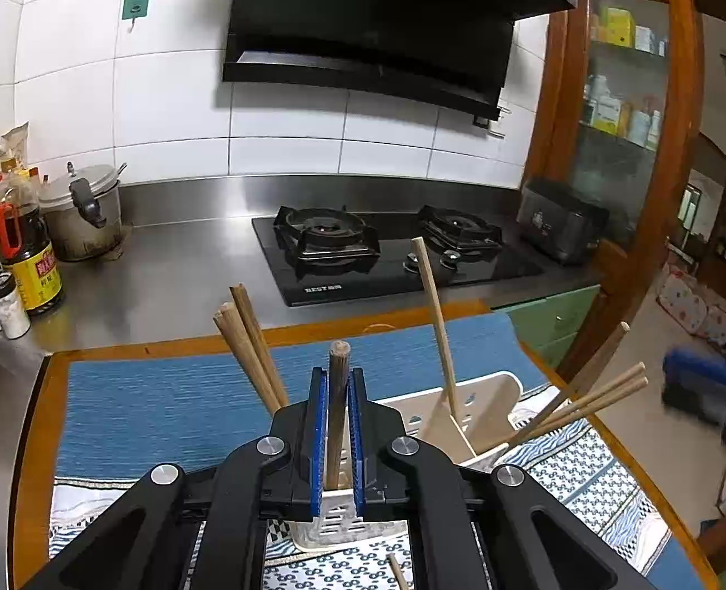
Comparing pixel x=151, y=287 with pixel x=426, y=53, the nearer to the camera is pixel x=151, y=287.
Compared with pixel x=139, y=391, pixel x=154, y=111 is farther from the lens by 32.6 cm.
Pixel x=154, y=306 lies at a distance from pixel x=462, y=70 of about 104.7 cm.
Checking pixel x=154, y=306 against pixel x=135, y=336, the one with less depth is pixel x=135, y=336.
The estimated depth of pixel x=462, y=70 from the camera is 86.6 cm.
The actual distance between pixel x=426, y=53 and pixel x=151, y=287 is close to 93.2 cm.
